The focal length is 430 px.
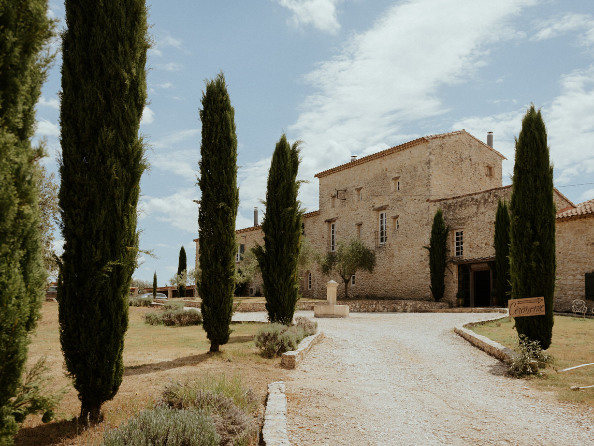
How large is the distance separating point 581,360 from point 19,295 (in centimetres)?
974

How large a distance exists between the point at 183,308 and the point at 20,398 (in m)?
15.9

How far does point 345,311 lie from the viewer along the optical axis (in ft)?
66.3

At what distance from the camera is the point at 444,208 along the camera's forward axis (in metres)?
25.0

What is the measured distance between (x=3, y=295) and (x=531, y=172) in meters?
10.0

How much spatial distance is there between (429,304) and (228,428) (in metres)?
20.4

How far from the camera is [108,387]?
486 cm

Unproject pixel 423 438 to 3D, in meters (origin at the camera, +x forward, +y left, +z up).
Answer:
(4.70, -1.37, -2.34)

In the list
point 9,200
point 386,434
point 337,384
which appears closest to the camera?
point 9,200

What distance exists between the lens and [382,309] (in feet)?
76.3

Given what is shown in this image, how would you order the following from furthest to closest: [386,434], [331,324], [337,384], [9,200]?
[331,324]
[337,384]
[386,434]
[9,200]

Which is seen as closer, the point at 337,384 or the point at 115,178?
the point at 115,178

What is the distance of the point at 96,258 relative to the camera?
4.81 metres

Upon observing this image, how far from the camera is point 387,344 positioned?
11.2 meters

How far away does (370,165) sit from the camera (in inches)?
1177

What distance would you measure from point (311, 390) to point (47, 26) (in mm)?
5594

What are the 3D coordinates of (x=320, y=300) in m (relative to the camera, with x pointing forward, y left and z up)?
(29.85, -1.60, -5.31)

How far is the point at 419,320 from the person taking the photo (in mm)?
16890

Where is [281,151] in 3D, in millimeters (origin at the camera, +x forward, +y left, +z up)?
(13029, 462, 2151)

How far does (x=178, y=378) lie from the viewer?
21.5 feet

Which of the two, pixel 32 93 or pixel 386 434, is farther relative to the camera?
pixel 386 434

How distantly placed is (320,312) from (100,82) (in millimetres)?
16572

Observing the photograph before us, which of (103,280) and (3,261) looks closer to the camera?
(3,261)
